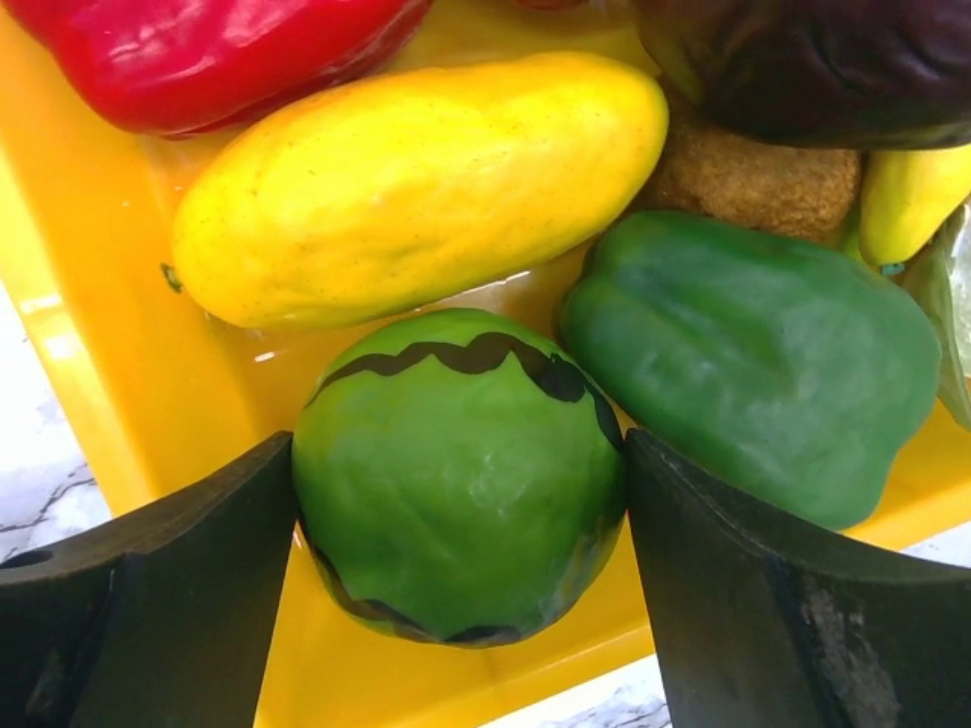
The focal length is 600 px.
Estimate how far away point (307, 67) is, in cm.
12.7
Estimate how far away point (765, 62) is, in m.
0.110
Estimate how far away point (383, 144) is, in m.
0.120
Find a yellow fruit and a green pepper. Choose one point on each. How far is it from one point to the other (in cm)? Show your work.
Yellow fruit: pixel (417, 182), depth ~ 12.2 cm
Green pepper: pixel (759, 364), depth ~ 13.5 cm
Gap across the image ~ 8.5 cm
Depth gap = 13.5 - 12.2 = 1.3 cm
Straight-line distance = sqrt(gap across the image**2 + depth gap**2) = sqrt(8.5**2 + 1.3**2) = 8.6 cm
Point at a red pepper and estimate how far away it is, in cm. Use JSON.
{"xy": [228, 53], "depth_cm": 11.9}
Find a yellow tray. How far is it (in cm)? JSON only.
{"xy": [91, 379], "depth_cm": 11.7}
